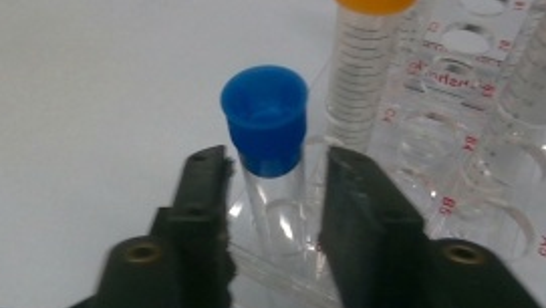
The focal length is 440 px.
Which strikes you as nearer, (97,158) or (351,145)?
(351,145)

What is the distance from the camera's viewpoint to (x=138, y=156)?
219 millimetres

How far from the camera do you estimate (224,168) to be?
0.095 m

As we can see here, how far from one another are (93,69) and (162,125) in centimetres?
6.8

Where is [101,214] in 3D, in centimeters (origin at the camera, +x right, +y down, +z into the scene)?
(-8.1, 2.8, 19.9)

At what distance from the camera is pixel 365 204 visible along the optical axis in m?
0.080

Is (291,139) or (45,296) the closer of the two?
(291,139)

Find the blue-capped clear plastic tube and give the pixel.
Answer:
[268,162]

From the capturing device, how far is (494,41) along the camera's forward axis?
179mm

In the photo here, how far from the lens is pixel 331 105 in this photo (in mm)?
140

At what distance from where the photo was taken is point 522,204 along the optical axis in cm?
20.1

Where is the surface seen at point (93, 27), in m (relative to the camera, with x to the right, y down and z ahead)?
(-0.120, -0.085, 0.284)

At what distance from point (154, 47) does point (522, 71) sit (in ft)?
0.673

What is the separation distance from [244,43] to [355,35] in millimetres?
165

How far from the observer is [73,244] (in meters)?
0.190

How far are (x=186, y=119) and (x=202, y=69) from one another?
1.56 inches

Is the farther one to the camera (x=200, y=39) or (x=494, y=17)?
(x=200, y=39)

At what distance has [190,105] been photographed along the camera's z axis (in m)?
0.239
